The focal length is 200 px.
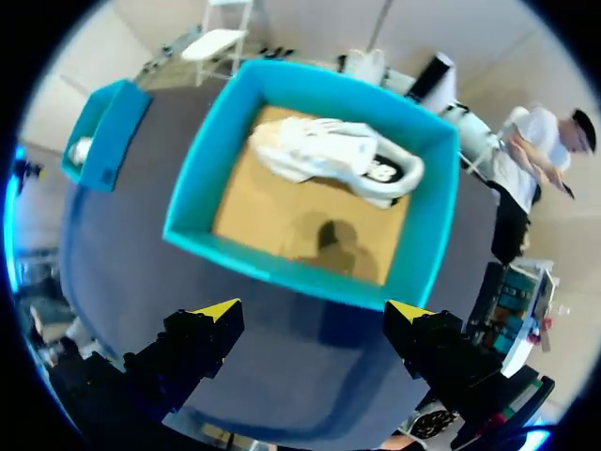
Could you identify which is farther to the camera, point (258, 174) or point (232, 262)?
point (258, 174)

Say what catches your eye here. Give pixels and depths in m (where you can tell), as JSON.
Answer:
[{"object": "shoe", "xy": [333, 155], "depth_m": 0.256}, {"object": "box", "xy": [310, 277]}]

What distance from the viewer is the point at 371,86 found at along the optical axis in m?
0.228

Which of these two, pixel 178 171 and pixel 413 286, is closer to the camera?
pixel 413 286

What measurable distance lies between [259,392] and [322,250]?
389mm

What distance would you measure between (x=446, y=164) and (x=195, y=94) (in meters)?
0.586

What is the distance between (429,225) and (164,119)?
0.648m

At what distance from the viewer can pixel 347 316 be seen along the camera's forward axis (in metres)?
0.364

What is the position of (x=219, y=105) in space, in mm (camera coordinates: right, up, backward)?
(-136, 181, -219)

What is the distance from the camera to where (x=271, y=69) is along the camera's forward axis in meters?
0.235

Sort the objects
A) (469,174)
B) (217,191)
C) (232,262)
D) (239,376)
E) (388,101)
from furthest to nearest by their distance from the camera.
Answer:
(469,174) → (239,376) → (217,191) → (388,101) → (232,262)

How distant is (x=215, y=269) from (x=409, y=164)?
1.300 ft

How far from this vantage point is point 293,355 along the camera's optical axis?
35.7cm

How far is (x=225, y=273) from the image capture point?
0.354 meters

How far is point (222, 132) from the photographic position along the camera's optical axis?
26.2cm

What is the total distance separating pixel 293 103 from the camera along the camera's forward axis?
0.329 meters

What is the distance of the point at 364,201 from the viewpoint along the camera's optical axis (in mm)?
362

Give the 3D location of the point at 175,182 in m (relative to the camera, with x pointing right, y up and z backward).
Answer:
(-0.307, 0.107, -0.350)
